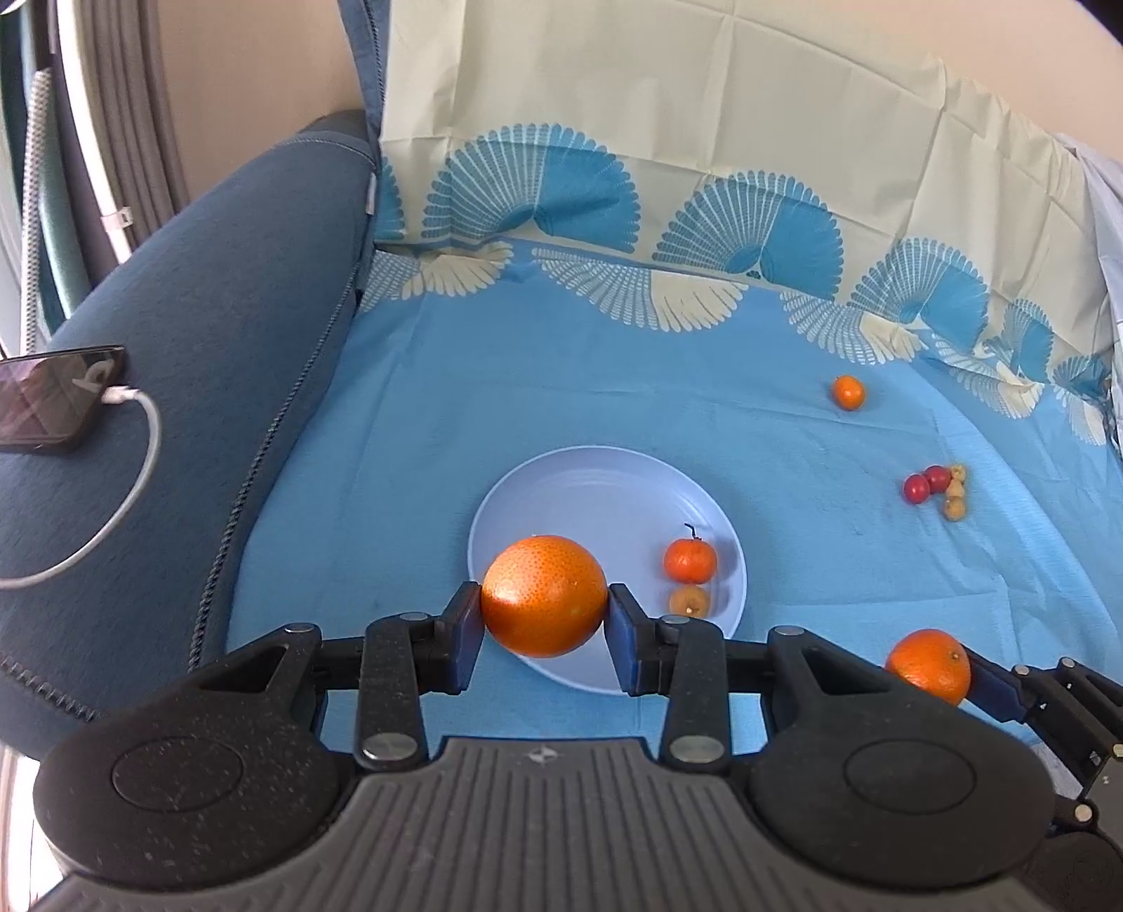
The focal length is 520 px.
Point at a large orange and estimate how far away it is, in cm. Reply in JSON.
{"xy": [544, 600], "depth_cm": 12.6}
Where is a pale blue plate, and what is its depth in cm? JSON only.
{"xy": [622, 504], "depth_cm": 39.6}
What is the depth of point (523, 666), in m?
0.32
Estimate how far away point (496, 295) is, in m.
0.56
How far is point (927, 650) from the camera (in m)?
0.15
